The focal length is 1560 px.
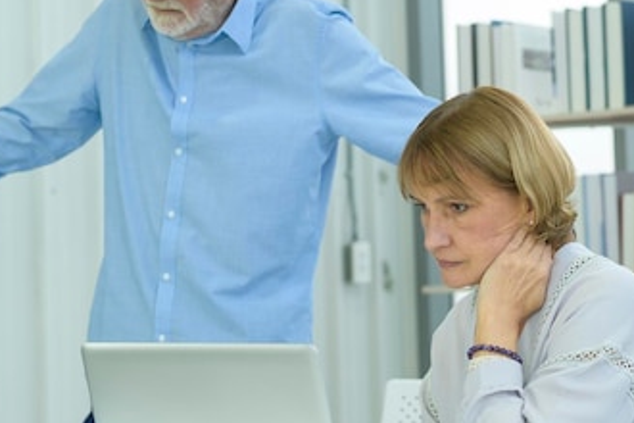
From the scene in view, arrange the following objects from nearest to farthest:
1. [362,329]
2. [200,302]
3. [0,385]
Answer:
[200,302]
[0,385]
[362,329]

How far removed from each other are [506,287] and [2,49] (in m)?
2.10

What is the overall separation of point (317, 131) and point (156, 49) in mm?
301

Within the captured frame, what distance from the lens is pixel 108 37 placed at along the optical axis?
2593 mm

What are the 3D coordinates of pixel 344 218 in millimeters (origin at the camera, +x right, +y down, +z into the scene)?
(79, 19, 4404)

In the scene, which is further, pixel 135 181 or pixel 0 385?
pixel 0 385

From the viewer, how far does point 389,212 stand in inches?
179

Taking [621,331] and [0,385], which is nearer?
[621,331]

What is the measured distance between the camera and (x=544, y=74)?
12.9 ft

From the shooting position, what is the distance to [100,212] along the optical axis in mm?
3748

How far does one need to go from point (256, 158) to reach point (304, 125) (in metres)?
0.10

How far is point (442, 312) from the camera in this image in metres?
4.55

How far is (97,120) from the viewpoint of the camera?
2707 millimetres

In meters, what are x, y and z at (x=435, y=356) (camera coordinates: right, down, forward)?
(0.14, 0.17, 1.84)

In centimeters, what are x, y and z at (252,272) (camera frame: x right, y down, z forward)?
(-10, 9, 246)

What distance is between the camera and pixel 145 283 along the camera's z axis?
8.12ft

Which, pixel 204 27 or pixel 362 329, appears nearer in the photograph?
pixel 204 27

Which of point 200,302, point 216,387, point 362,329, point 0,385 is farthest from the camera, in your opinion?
point 362,329

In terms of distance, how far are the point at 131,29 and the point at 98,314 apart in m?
0.47

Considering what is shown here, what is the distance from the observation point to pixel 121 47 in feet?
8.44

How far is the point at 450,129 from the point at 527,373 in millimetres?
284

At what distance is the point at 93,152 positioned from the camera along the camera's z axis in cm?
374

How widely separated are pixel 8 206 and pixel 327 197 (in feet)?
3.88
